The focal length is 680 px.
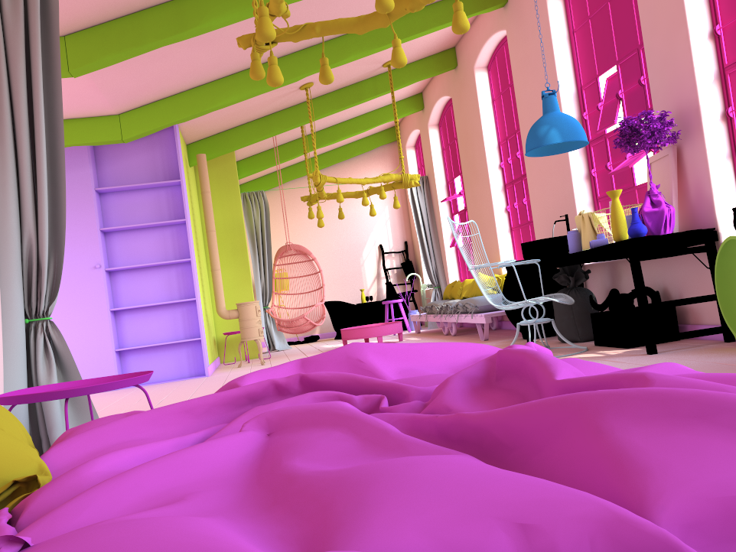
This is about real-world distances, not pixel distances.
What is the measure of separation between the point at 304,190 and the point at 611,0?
27.2 feet

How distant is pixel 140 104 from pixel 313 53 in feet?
6.38

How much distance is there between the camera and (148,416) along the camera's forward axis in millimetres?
1509

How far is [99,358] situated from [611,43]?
248 inches

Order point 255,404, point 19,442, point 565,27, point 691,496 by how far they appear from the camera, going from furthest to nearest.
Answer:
point 565,27, point 255,404, point 19,442, point 691,496

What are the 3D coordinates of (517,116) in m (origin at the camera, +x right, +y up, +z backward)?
(1.88, 2.01, -8.59)

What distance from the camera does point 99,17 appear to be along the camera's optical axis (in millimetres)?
5111

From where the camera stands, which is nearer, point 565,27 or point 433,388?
point 433,388

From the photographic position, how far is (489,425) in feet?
3.41

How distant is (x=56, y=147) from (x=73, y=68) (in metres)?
1.97

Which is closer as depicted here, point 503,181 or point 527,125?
point 527,125

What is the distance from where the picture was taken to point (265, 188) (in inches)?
528

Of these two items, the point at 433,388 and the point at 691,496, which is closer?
the point at 691,496

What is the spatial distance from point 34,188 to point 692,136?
4.43 meters

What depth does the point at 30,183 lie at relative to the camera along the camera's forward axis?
11.1 feet

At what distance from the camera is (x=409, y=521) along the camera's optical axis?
2.27 ft

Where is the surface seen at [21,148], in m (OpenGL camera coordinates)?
(-1.73, 0.64, -3.38)

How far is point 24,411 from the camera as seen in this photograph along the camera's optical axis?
316 cm

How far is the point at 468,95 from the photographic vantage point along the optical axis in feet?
31.5

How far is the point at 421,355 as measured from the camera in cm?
209

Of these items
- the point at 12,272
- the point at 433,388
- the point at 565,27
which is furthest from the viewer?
the point at 565,27

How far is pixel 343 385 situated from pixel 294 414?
1.11 ft

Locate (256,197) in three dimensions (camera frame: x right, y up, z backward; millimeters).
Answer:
(-1919, 1351, -11689)
